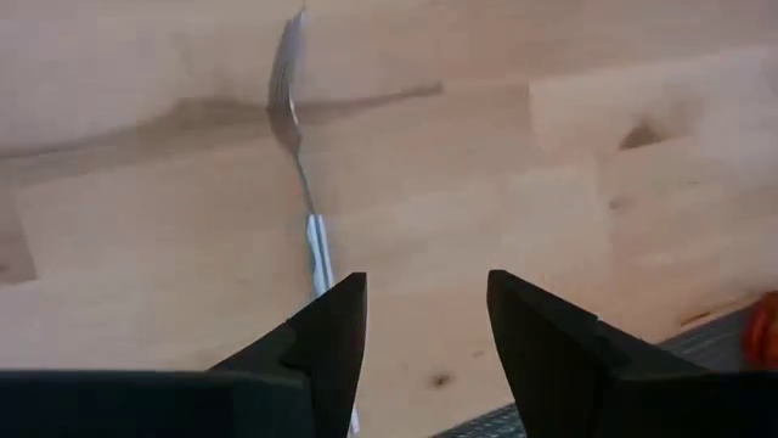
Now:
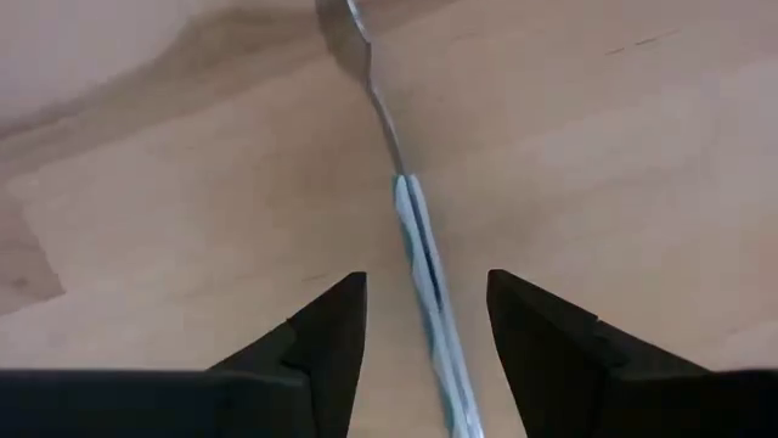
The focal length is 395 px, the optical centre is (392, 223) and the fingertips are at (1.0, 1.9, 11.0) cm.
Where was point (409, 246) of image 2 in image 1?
[312, 263]
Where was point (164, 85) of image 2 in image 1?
[148, 139]
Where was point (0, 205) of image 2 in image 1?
[1, 206]
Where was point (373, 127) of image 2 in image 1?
[296, 182]
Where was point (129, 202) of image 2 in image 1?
[106, 215]
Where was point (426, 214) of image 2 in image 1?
[325, 243]
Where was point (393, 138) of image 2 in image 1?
[308, 189]
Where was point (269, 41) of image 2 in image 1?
[232, 121]
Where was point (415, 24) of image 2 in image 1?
[330, 123]
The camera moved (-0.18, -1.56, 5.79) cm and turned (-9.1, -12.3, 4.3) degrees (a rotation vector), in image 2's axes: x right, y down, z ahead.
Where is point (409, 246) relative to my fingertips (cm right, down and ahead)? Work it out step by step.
Same point in image 1: (312, 263)
Lens distortion: small
Corrected for the turn = (312, 263) rotated by (9.1, 12.3, -4.3) degrees = (399, 202)
Parallax in y = 202 - 246 = -44 px
Pixels from centre = 202 - 223 = -21 px
Depth = (focal length × move down - pixels from centre × move ahead) / parallax = (395 × (-1.56) - (-21) × 5.79) / (-44) = (-616.2 - (-121.59)) / (-44) = -494.61 / (-44) = 11.2 cm
Right of the camera = (x - centre x) × depth / focal length = (409 - 392) × 11.2 / 395 = 0.5 cm
Down from the camera = (y - centre y) × depth / focal length = (246 - 223) × 11.2 / 395 = 0.7 cm
Offset = (right, down, depth) - fingertips = (0.5, 0.7, 11.2) - (1.0, 1.9, 11.0) = (-0.5, -1.2, 0.2) cm
Would the fingertips close on that exact spot? maybe
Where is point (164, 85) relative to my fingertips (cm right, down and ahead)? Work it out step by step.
Same point in image 1: (148, 139)
Lens distortion: small
Corrected for the turn = (148, 139) rotated by (9.1, 12.3, -4.3) degrees = (238, 98)
Parallax in x = 238 - 164 = 74 px
Pixels from centre = 238 - 392 = -154 px
Depth = (focal length × move right - pixels from centre × move ahead) / parallax = (395 × (-0.18) - (-154) × 5.79) / 74 = (-71.1 - (-891.66)) / 74 = 820.56 / 74 = 11.1 cm
Right of the camera = (x - centre x) × depth / focal length = (164 - 392) × 11.1 / 395 = -6.4 cm
Down from the camera = (y - centre y) × depth / focal length = (85 - 223) × 11.1 / 395 = -3.9 cm
Offset = (right, down, depth) - fingertips = (-6.4, -3.9, 11.1) - (1.0, 1.9, 11.0) = (-7.4, -5.8, 0.1) cm
Would the fingertips close on that exact spot? no
